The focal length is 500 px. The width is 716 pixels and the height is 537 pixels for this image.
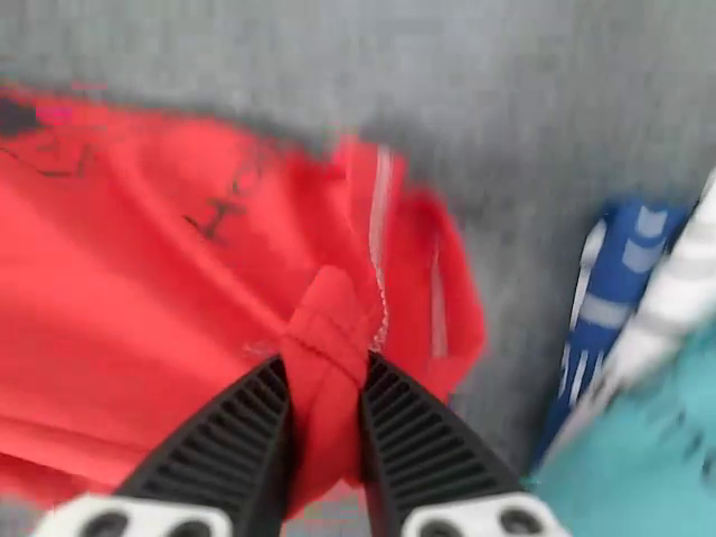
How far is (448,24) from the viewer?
0.675 ft

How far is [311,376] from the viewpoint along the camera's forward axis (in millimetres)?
112

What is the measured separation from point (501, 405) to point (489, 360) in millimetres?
21

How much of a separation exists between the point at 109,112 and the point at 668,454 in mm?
235

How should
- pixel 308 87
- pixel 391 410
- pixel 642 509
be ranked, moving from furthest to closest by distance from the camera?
1. pixel 308 87
2. pixel 642 509
3. pixel 391 410

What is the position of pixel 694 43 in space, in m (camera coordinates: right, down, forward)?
(0.137, -0.095, 0.212)

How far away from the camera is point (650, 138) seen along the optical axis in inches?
8.41

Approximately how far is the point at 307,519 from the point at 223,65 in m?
0.194

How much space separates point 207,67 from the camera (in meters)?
0.202

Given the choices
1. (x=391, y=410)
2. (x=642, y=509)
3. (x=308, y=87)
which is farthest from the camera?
(x=308, y=87)

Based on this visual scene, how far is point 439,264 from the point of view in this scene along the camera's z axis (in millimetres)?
198

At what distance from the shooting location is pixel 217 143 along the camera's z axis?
191 mm

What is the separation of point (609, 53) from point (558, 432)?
15.6 centimetres

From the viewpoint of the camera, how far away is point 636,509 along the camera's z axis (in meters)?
0.163

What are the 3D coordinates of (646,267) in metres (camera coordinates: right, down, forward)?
(0.105, 0.000, 0.192)

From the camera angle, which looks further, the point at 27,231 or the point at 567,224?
the point at 567,224

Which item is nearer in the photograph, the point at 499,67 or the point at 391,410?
the point at 391,410

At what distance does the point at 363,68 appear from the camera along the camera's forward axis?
205 mm

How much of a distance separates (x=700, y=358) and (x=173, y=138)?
0.673ft

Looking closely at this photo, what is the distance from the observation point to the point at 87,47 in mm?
199

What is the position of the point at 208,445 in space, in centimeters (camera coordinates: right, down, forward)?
(-2.8, 3.1, 8.9)

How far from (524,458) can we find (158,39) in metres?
0.232
